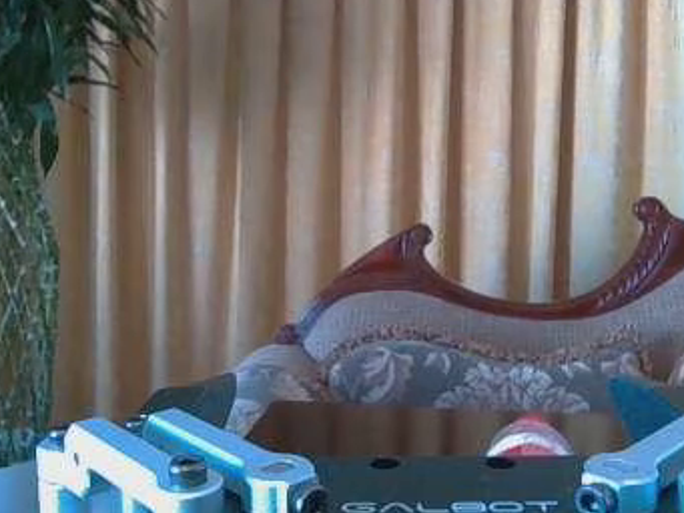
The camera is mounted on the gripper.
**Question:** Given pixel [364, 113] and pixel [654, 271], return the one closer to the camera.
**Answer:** Pixel [654, 271], I think.

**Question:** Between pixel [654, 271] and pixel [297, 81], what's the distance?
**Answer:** Looks like 123 centimetres.

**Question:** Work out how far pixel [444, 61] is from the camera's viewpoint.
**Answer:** About 240 centimetres.

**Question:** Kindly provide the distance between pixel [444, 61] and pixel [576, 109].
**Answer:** Approximately 43 centimetres.

